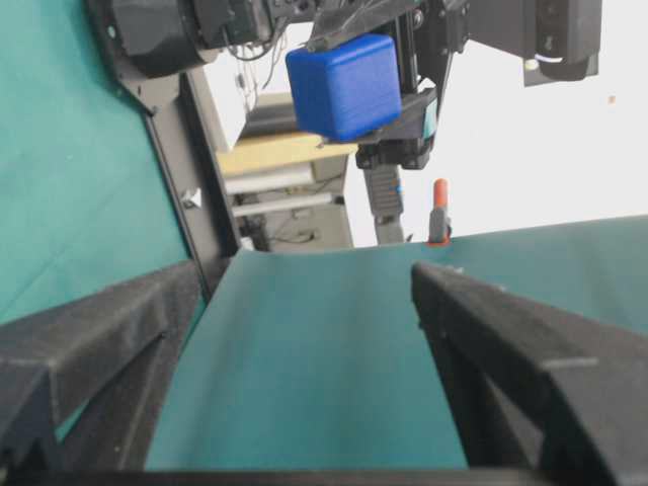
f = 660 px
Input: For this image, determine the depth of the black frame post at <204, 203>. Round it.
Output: Estimated at 0.87 meters.
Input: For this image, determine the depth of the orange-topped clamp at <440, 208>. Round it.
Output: Estimated at 0.92 meters.
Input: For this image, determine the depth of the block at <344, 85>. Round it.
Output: Estimated at 0.30 meters.
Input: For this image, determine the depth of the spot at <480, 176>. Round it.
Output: Estimated at 2.18 meters.
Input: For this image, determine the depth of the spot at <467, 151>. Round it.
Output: Estimated at 2.15 meters.
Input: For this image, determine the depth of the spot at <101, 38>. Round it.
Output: Estimated at 0.64 meters.
